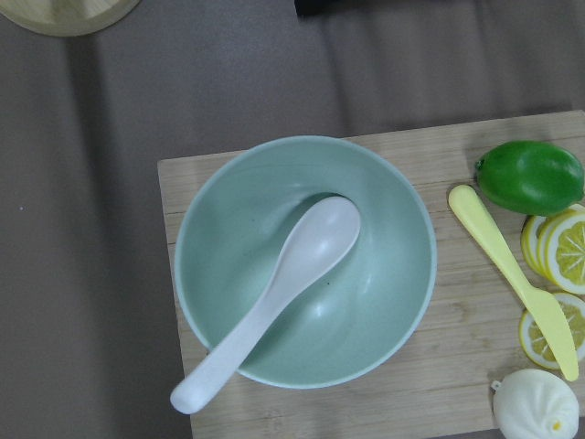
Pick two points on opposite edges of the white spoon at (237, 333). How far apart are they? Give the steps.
Real size ≈ 14.8 cm
Opposite edges: (174, 406), (352, 203)
Size in the image = sqrt((352 - 174)^2 + (406 - 203)^2) = 270 px
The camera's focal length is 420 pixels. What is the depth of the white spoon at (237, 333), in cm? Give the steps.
Depth = focal length * real size / size in the image = 420 * 14.8 / 270 = 23.0 cm
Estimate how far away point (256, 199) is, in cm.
25.0
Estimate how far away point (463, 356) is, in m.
0.33
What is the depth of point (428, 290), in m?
0.23
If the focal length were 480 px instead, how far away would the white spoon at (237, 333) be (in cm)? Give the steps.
Depth = focal length * real size / size in the image = 480 * 14.8 / 270 = 26.3 cm
